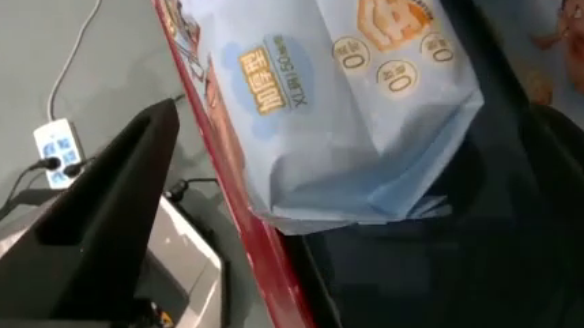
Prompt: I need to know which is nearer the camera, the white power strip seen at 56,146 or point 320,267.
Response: point 320,267

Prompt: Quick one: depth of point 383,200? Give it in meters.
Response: 0.116 metres

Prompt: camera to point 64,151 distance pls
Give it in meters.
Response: 1.180 metres

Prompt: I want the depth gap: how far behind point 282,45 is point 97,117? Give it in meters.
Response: 1.078 metres

